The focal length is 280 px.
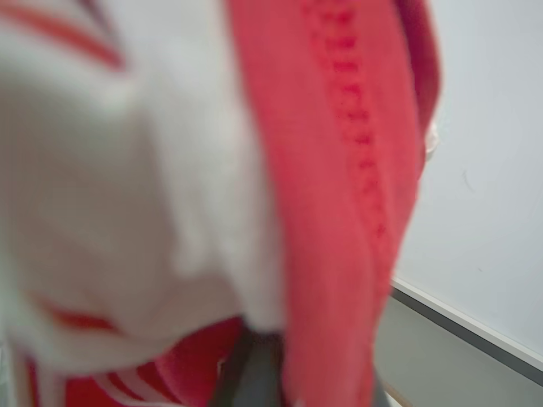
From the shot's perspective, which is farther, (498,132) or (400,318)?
(400,318)

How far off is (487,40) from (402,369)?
0.616 m

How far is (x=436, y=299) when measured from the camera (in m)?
0.620

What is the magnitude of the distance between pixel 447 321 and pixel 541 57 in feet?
1.818

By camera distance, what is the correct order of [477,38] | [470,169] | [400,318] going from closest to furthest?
1. [477,38]
2. [470,169]
3. [400,318]

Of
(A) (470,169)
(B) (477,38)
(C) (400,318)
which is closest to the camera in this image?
(B) (477,38)

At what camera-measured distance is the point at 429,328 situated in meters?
0.594

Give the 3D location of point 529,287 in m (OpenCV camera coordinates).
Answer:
(0.480, 0.155, 0.440)

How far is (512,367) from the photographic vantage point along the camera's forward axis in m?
0.471

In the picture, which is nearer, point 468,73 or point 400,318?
point 468,73

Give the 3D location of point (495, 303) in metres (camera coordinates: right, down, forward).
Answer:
(0.466, 0.207, 0.504)

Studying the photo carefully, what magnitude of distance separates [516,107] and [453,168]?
140 mm

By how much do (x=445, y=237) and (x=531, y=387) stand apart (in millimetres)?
331

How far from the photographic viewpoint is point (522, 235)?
426 millimetres

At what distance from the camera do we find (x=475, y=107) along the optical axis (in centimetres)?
43.1

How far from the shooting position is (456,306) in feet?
1.909

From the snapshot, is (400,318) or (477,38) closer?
(477,38)

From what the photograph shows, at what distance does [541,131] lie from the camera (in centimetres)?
36.5

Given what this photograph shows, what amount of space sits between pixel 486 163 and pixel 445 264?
24.9 cm

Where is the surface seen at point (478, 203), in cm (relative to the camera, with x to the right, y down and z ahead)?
(38.7, -0.1, 47.3)

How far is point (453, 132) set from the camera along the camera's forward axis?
1.553 ft

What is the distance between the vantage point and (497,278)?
1.591 ft

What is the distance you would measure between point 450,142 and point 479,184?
9.4 centimetres
